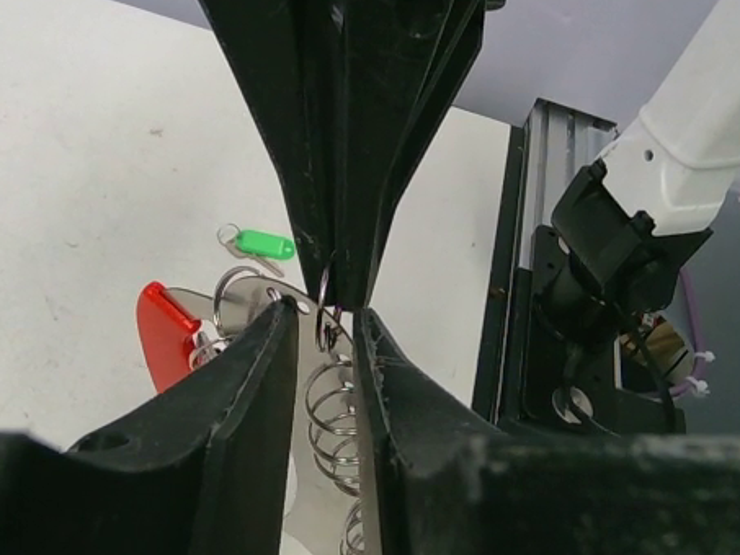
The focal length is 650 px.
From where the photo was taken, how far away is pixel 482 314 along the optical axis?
1.688 ft

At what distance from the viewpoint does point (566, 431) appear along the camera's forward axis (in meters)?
0.460

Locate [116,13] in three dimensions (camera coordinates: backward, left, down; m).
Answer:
(-0.664, 0.273, -0.284)

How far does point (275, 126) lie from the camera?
0.124m

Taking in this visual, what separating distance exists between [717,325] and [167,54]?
0.578 meters

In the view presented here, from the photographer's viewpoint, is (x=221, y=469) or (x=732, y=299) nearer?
(x=221, y=469)

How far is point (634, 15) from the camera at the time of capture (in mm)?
629

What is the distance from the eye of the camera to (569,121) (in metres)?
0.715

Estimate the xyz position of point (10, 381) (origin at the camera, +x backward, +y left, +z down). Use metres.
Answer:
(-0.394, 0.225, 0.065)

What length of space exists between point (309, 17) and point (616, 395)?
0.442m

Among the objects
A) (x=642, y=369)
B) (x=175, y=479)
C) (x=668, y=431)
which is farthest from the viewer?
(x=642, y=369)

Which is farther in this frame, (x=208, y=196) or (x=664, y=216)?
(x=208, y=196)

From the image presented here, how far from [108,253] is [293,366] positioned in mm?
380

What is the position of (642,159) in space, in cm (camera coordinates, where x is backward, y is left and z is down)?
(-38.2, -16.1, -7.0)

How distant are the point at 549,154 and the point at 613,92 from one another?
10.6 cm

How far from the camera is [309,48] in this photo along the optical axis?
4.47 inches

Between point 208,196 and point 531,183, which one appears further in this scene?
point 531,183

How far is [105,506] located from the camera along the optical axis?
0.143 ft

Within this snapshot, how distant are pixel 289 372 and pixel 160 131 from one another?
48.9cm

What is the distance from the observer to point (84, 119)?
0.553 metres

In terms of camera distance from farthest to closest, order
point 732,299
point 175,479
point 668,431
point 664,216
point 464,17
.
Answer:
point 732,299 > point 668,431 > point 664,216 > point 464,17 > point 175,479

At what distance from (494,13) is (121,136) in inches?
15.48

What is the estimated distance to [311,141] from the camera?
0.409ft
